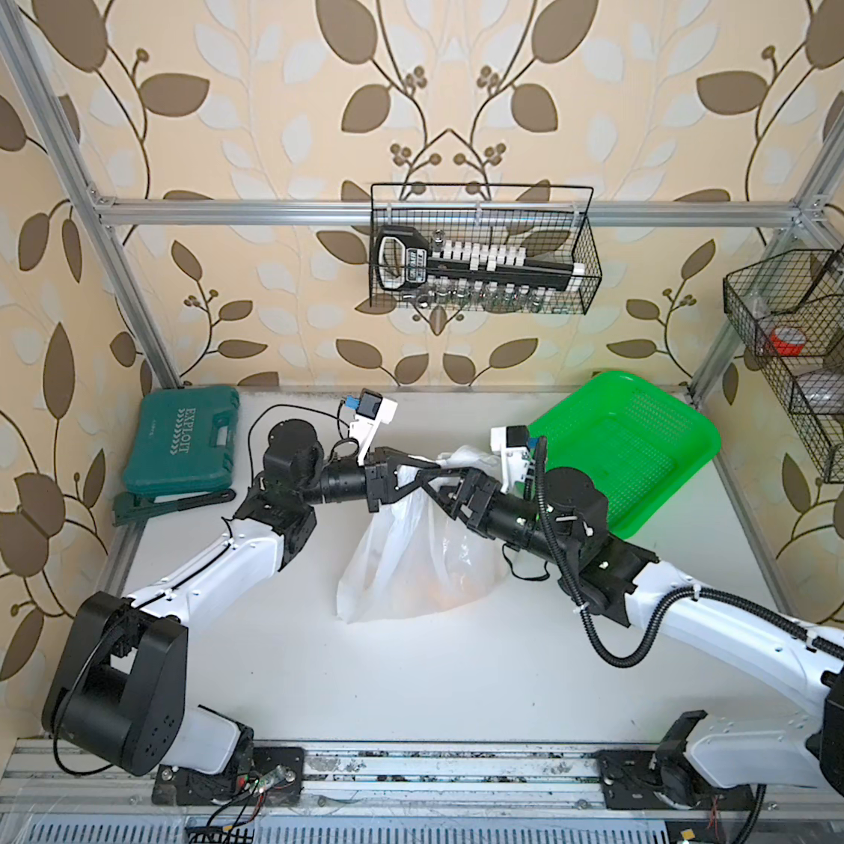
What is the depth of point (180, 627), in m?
0.45
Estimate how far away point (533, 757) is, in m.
0.78
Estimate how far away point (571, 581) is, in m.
0.59
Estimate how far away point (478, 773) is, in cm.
76.7
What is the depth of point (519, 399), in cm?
123.5
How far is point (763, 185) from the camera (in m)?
0.92
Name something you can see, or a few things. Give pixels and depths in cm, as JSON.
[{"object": "clear plastic piece in basket", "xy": [824, 390], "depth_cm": 81.7}, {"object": "red tape roll", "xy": [789, 341], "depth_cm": 82.8}, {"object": "green plastic tool case", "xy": [182, 442], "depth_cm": 108.1}]
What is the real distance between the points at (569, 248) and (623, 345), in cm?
29.5
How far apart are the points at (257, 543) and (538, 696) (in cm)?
51.4
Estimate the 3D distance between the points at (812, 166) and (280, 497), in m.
0.99
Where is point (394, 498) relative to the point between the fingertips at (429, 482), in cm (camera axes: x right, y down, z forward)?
-4.6, 1.9, -2.7
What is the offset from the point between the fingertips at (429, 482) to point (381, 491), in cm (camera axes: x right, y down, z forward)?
-6.2, 0.7, -6.5
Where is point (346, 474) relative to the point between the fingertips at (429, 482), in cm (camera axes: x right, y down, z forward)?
-10.6, -1.4, -4.8
